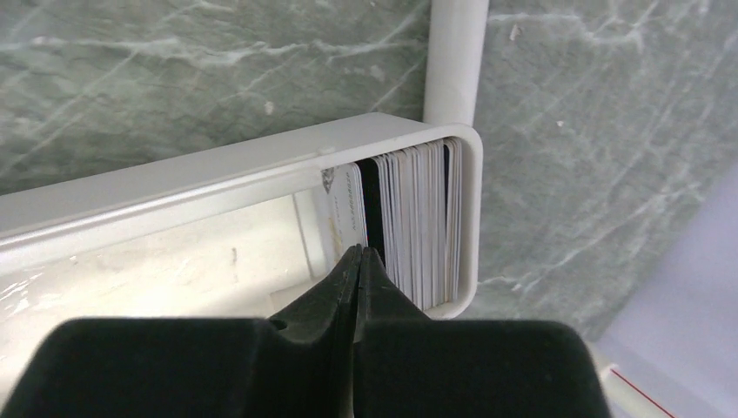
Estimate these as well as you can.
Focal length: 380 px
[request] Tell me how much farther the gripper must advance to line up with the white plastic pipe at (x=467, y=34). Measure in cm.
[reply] 9.7 cm
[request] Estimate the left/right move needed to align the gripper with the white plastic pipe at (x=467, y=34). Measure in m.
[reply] Right: 0.049 m
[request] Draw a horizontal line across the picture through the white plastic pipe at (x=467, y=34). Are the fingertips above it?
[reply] No
